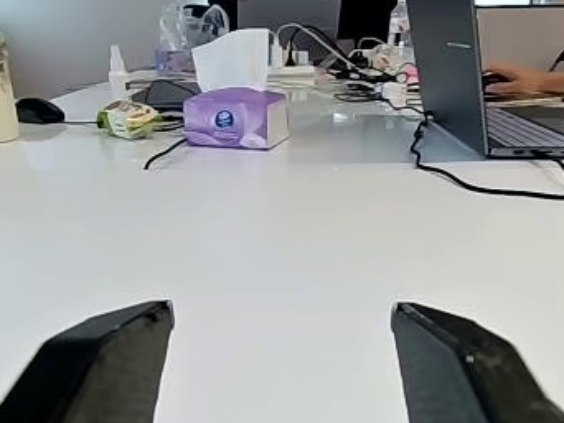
the laptop at pixel [451, 53] ↔ the tissue box at pixel [231, 114] distance (centimeters): 27.6
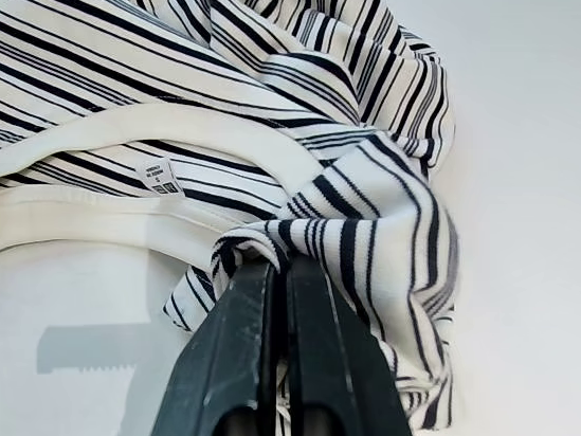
the spot at pixel [433, 123] ↔ the shirt at pixel [373, 234] distance (centimeters): 12.3
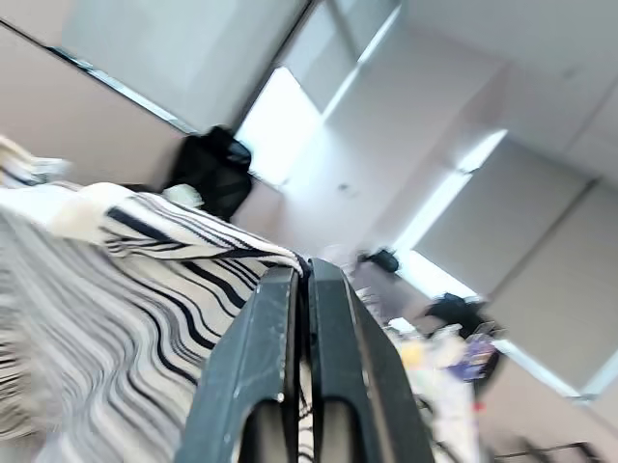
the T-shirt at pixel [117, 290] ↔ the spot at pixel [262, 250] distance (centimeters): 8.3
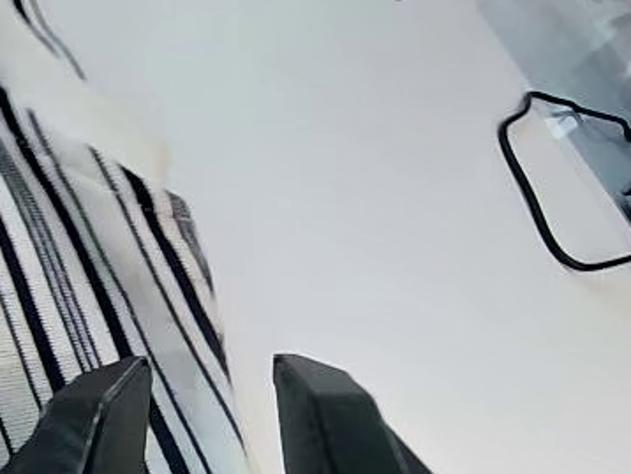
the spot at pixel [36, 340] ↔ the spot at pixel [566, 277] distance (centimeters): 31.0
